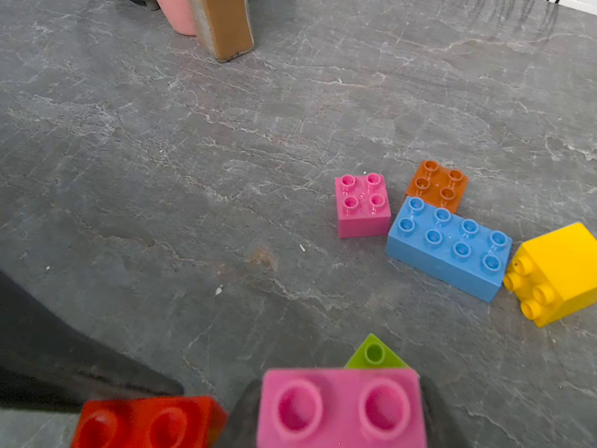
Input: State the lateral offset of the long blue brick at pixel (436, 239) with respect to the gripper tips. I need it in mm. Digits only. Use signs: + is right.
Output: 53
Input: Sideways move to line up with the yellow brick at pixel (563, 270), please. I need it in mm. Digits only. Positive means right.
Output: 110
Input: What is the depth value of the yellow brick at pixel (563, 270)? I need it in mm. Digits only.
Output: 186
Input: how much further forward from the gripper tips to the long blue brick at pixel (436, 239)
I need it in mm. Digits only.
Output: 113
Input: Estimate the camera's range to the pink square brick at pixel (339, 435). I need it in mm. Digits only.
Output: 69
